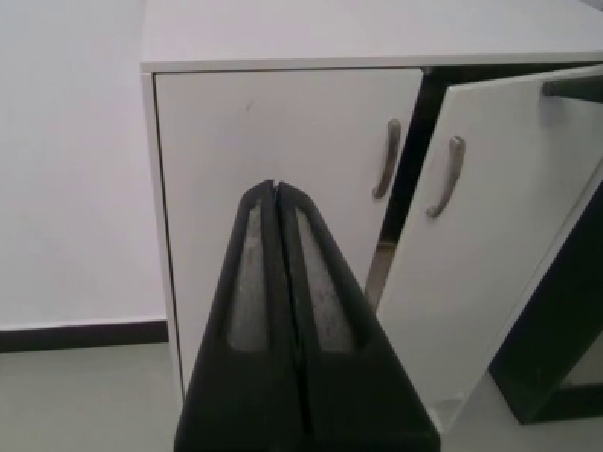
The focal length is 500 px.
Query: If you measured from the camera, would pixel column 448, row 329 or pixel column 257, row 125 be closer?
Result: Pixel column 257, row 125.
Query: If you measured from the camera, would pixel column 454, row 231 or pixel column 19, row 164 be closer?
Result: Pixel column 454, row 231.
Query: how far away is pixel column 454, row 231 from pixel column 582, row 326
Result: 0.363 m.
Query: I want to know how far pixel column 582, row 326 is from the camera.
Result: 0.810 m.
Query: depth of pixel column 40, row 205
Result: 0.747 m.
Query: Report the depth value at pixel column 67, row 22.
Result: 0.592 m.
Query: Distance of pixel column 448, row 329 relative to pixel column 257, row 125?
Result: 0.436 m.
